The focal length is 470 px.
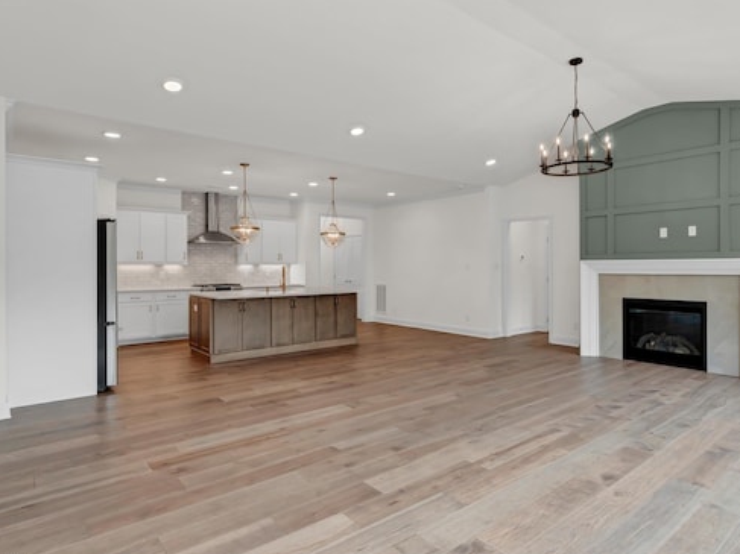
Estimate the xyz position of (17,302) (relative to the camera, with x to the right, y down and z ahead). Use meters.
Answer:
(-3.21, 0.23, 4.28)

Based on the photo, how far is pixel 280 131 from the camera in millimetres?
5209

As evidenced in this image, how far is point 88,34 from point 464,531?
13.3ft

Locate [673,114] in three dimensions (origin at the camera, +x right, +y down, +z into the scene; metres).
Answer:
(3.77, -2.02, 5.72)

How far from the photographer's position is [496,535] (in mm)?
2227

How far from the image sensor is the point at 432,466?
2.97m

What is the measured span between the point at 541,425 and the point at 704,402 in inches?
72.5

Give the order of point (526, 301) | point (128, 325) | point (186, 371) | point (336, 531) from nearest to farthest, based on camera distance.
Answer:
point (336, 531), point (186, 371), point (128, 325), point (526, 301)

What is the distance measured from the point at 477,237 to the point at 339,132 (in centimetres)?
400

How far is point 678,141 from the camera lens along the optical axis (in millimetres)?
5689

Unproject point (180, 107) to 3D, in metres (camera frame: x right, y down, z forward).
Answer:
(-1.81, -1.62, 4.43)

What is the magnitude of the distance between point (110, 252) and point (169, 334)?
3526 mm

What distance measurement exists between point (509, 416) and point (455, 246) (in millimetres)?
5425

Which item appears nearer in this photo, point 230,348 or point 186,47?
point 186,47

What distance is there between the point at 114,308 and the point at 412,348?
4.14 metres

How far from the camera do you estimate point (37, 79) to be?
12.4 ft

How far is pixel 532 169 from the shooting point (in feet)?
25.2

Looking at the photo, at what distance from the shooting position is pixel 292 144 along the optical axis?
5.58m

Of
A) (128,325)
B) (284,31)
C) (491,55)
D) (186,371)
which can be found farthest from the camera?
(128,325)

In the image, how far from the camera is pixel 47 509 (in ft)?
8.20

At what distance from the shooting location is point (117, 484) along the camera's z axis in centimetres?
277

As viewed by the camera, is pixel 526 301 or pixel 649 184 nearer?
pixel 649 184

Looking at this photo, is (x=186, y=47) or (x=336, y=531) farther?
(x=186, y=47)
